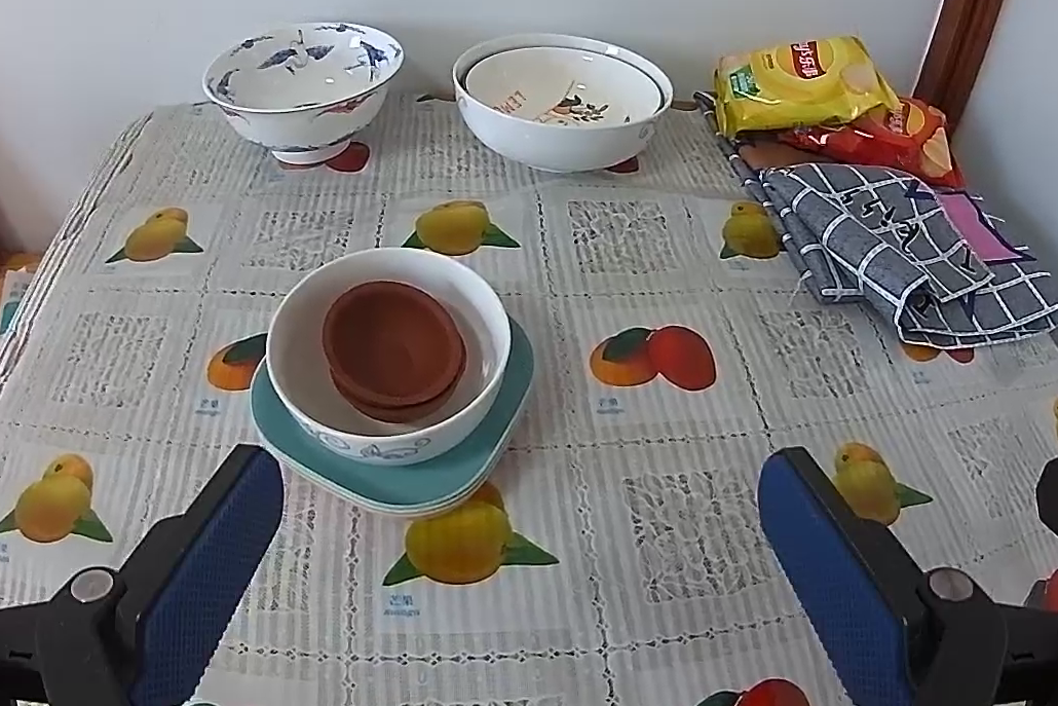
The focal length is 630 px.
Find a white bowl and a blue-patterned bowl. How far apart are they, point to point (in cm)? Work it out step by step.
White bowl: pixel (300, 377), depth ≈ 30.1 cm
Blue-patterned bowl: pixel (302, 90), depth ≈ 57.7 cm
Offset across the image ≈ 25.8 cm
Depth offset = 57.7 - 30.1 = 27.6 cm
Distance = sqrt(offset across the image^2 + depth offset^2) = sqrt(25.8^2 + 27.6^2) = 37.8 cm
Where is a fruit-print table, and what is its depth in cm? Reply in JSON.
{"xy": [489, 676], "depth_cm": 25.5}
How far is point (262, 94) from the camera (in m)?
0.555
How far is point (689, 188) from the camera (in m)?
0.546
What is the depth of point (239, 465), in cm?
9.9
